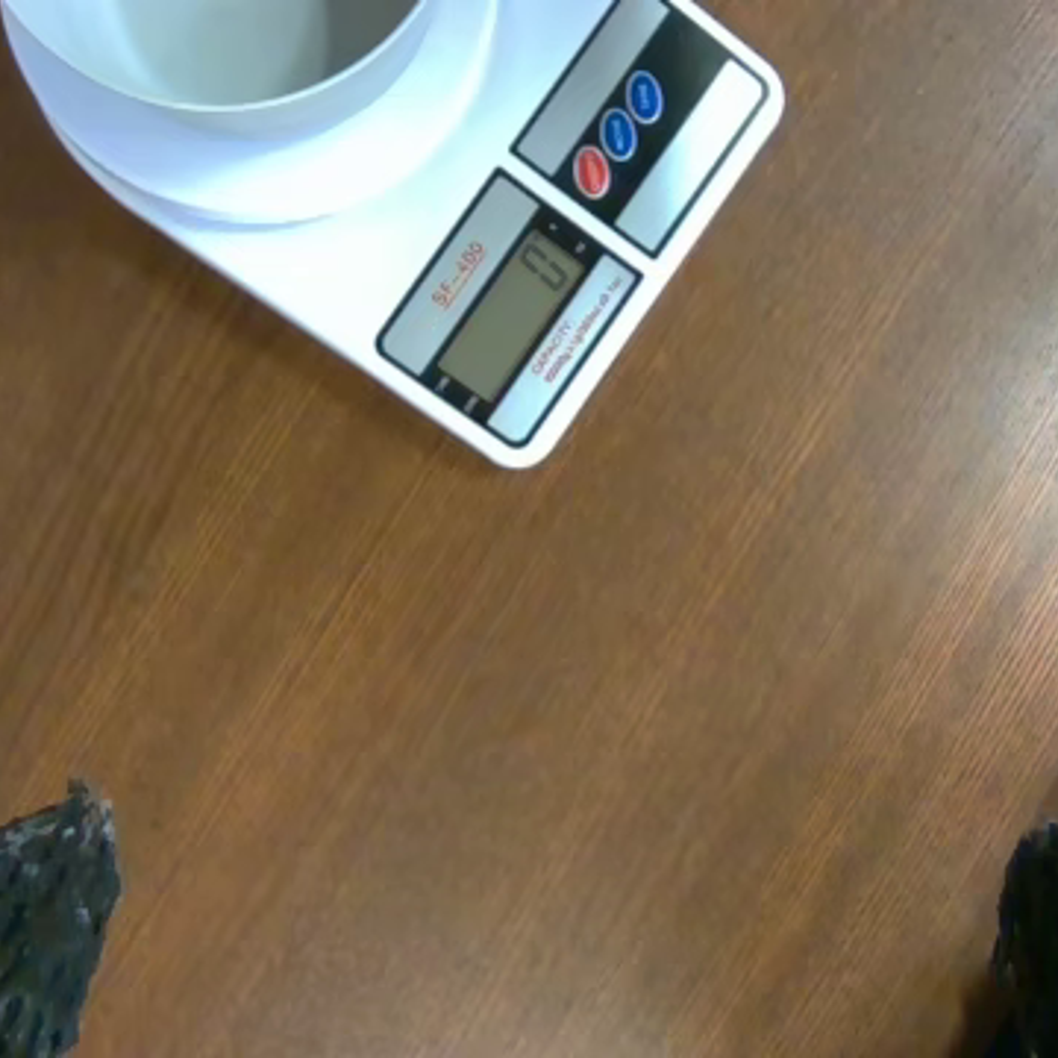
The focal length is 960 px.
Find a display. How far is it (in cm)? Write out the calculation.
Position in the image: (536, 280)
Opposite edges: (464, 382), (559, 248)
Size in the image = sqrt((559 - 464)^2 + (382 - 248)^2) = 164 px
Actual size: about 5.1 cm
Depth = focal length * actual size / size in the image = 960 * 5.1 / 164 = 29.9 cm
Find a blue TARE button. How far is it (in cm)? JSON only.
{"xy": [642, 86], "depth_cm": 29.5}
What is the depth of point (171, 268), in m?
0.31
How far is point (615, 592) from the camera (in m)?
0.31
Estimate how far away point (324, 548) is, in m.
0.31
